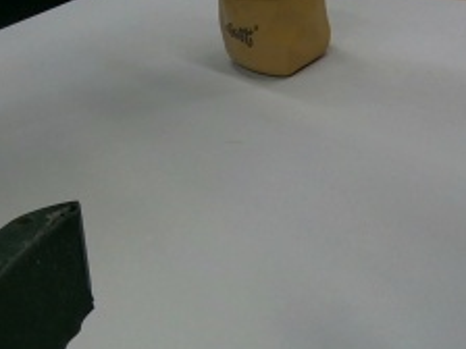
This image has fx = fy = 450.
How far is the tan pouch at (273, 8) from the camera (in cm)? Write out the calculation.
Physical span ≈ 7.7 cm
Endpoints: (218, 15), (326, 3)
Span in the image = √((326 - 218)² + (15 - 3)²) = 109 px
Distance = focal length · physical span / span in the image = 450 · 7.7 / 109 = 31.8 cm
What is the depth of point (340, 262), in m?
0.195
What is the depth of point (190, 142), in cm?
28.8
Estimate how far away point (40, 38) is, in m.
0.508
